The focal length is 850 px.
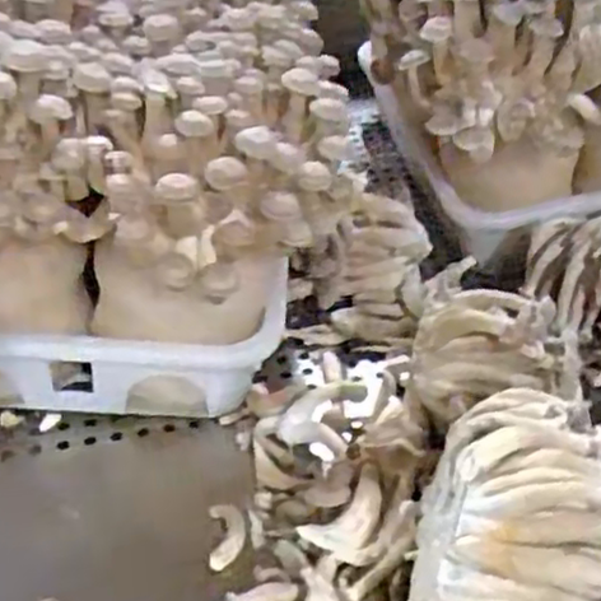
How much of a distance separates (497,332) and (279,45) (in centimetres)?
28.3

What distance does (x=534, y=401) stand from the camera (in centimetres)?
51.0

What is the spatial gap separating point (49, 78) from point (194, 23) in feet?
0.487

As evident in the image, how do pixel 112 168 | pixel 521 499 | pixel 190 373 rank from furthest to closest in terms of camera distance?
pixel 190 373 > pixel 112 168 > pixel 521 499

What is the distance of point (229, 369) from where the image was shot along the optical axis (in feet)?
2.197

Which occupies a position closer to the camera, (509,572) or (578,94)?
(509,572)

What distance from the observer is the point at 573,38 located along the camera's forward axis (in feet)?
2.149

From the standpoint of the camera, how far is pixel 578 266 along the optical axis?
0.713 m

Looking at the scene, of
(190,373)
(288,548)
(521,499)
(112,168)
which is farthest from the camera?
(190,373)

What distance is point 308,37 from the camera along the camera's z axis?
713 mm

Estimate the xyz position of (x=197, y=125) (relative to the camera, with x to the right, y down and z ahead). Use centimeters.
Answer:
(-6.3, -10.9, 53.3)

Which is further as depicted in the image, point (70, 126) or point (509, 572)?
point (70, 126)

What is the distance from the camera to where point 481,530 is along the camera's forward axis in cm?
44.2

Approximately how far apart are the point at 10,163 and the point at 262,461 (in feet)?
0.942

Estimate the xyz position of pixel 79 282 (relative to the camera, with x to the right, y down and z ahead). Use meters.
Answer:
(-0.168, -0.015, 0.682)

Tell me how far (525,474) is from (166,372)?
1.056 ft

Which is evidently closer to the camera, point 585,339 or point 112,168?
point 112,168

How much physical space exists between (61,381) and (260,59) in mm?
304

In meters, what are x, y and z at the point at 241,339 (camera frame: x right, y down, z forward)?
(-0.044, 0.029, 0.671)

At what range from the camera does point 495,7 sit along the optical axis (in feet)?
2.158

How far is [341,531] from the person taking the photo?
55.7 cm

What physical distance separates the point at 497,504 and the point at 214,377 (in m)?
0.296

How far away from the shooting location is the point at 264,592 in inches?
22.78
